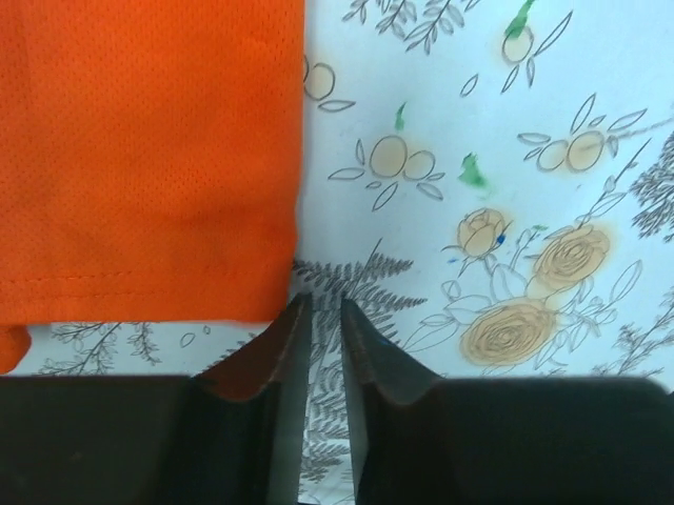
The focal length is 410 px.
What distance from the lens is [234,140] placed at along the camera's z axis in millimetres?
105

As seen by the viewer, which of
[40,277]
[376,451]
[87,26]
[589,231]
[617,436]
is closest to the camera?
[617,436]

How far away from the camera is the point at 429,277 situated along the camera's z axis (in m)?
0.148

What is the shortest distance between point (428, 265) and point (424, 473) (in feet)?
0.364

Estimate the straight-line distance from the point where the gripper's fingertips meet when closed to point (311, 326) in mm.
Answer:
9

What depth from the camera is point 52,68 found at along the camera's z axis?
9.3cm

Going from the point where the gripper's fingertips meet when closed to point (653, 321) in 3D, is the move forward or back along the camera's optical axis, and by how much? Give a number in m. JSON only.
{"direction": "forward", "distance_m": 0.025}

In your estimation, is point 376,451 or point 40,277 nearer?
point 376,451

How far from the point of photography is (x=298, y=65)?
0.099m

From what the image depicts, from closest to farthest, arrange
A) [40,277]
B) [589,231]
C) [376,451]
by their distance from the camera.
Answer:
[376,451] < [40,277] < [589,231]

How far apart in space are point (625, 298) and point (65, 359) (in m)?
0.221

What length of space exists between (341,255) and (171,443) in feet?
0.363

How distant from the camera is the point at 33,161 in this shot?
10.1 centimetres

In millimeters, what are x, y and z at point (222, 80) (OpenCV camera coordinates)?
(-25, -42, 98)

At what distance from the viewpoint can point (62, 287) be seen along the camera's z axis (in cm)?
11.4

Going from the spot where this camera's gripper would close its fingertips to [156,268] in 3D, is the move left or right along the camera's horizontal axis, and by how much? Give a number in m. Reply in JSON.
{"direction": "left", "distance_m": 0.048}

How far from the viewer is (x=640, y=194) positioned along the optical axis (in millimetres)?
136

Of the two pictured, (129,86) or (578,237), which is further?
(578,237)

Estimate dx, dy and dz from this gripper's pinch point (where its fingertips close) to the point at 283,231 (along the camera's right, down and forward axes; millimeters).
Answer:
(-12, -25, -25)

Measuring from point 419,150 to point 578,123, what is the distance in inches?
1.86

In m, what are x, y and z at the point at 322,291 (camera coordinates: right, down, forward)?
(-0.002, 0.013, 0.148)

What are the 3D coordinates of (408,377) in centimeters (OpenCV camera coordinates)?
(1.5, 2.3, 7.7)

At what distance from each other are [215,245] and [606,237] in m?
0.134

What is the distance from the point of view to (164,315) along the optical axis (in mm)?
125

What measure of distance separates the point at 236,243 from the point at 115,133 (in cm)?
4.2

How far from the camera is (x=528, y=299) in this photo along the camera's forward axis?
0.160 m

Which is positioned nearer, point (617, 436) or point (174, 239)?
point (617, 436)
